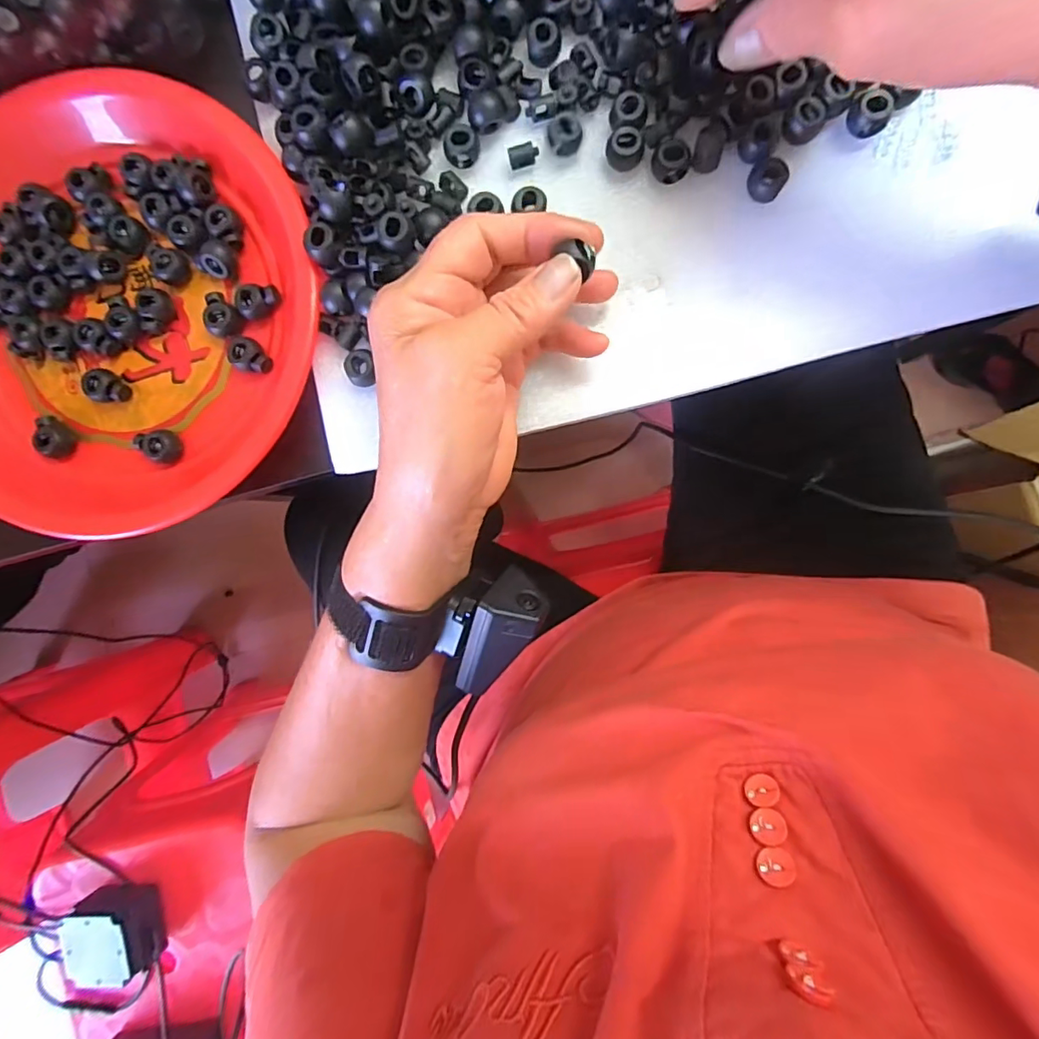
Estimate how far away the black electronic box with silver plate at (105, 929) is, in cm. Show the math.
Edge pixels: (56, 934), (167, 935)
Physical size ≈ 11.8 cm
Apparent size = sqrt((167 - 56)^2 + (935 - 934)^2) = 111 px
Focal length ≈ 530 px
Distance from the camera = focal length * physical size / apparent size = 530 * 11.8 / 111 = 56.3 cm
